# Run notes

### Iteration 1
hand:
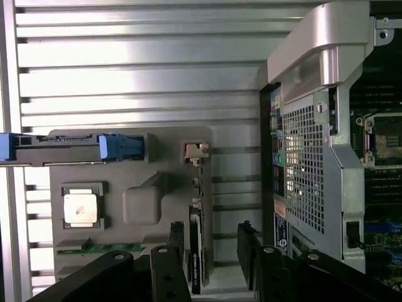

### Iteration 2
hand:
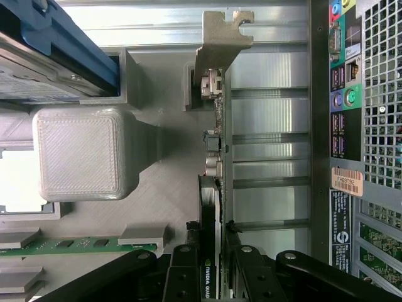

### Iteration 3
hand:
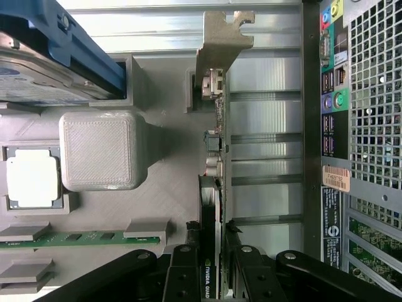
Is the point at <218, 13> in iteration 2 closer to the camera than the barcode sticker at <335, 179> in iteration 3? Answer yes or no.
yes
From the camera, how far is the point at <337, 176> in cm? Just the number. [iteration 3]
19.8
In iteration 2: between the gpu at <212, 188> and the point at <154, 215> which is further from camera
point at <154, 215>
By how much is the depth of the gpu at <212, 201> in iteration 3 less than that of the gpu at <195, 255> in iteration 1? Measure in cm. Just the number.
12.6
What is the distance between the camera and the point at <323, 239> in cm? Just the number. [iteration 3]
22.6
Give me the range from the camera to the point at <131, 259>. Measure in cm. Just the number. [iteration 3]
9.6
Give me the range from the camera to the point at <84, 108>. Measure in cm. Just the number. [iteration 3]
21.9
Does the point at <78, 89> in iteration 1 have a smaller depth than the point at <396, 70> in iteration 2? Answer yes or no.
no
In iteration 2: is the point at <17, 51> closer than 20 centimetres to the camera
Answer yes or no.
yes
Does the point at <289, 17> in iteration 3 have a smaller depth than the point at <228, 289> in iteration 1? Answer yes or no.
yes
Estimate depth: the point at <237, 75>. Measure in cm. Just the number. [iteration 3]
23.1
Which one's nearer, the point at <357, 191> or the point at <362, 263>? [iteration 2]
point at <357, 191>
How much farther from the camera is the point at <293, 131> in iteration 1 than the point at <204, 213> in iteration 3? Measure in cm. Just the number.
12.1
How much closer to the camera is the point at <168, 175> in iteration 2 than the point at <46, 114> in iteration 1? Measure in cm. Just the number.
12.2
